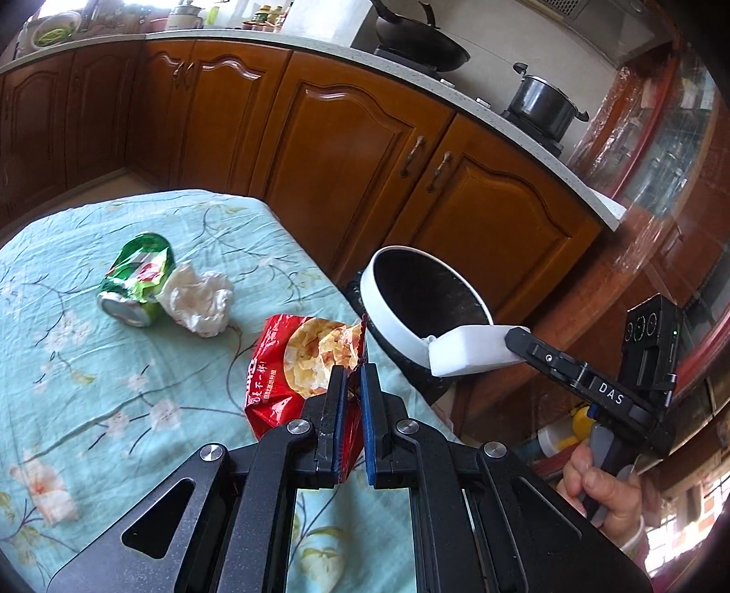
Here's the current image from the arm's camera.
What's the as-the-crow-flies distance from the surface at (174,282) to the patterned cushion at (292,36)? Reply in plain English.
I can't see the patterned cushion here.
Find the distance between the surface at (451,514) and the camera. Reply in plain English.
4.5 cm.
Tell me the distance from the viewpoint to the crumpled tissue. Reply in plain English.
The crumpled tissue sits about 20.3 cm away.
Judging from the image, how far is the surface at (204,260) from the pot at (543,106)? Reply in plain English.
Just about 92.1 cm.
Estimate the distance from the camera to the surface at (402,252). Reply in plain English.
42.2 cm from the camera.
